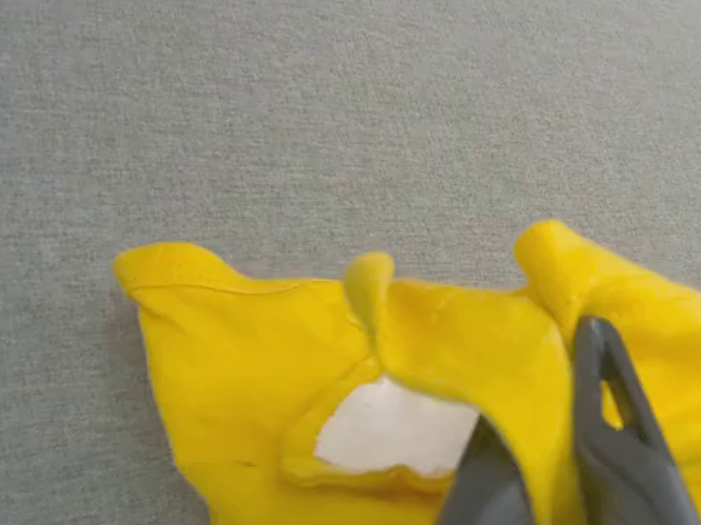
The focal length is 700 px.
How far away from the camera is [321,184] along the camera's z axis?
249 mm

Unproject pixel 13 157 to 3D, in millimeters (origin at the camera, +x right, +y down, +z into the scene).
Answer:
(-91, -29, 222)

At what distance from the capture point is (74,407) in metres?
0.197

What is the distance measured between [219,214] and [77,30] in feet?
0.247

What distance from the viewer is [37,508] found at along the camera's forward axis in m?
0.185

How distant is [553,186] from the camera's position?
0.288 m

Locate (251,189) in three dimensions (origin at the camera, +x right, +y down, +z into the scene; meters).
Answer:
(-0.030, -0.024, 0.240)

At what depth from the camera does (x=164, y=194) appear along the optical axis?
230mm

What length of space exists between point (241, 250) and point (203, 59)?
7.4cm

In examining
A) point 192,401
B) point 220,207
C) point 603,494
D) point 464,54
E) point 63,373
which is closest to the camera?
point 603,494

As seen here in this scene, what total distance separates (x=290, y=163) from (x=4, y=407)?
110 millimetres

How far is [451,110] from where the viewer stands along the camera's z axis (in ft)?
0.944

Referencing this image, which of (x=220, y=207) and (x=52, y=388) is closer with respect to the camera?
(x=52, y=388)

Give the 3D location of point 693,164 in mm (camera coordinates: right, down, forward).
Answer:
(175, -53, 334)

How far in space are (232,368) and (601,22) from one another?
0.294 meters

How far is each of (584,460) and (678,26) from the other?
40.7 cm

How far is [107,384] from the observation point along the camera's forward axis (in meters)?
0.201

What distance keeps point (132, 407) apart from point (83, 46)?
11.8 cm

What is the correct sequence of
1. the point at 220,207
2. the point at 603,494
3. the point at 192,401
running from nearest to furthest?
the point at 603,494, the point at 192,401, the point at 220,207

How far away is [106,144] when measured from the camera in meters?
0.233

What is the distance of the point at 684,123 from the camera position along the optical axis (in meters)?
0.349

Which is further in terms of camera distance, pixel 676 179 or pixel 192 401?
pixel 676 179
